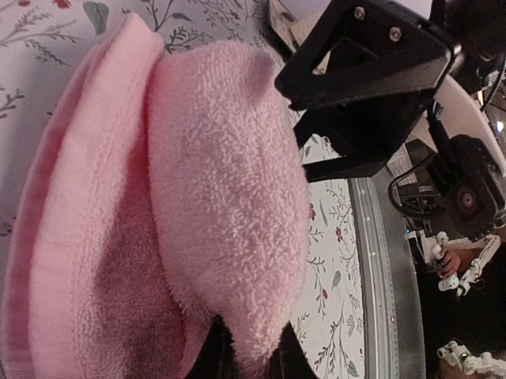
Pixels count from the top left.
Q1. does the gripper need to shift left to line up with the pink towel seen at 162,220
(Y/N)
A1. Y

Q2. how far ahead of the gripper tips is the pink towel seen at 162,220 along its axis
Answer in millimeters.
A2. 12

Q3. on the wrist cam picture how far up or down is the pink towel seen at 162,220 from where the fingers aim
Answer in millimeters.
A3. up: 38

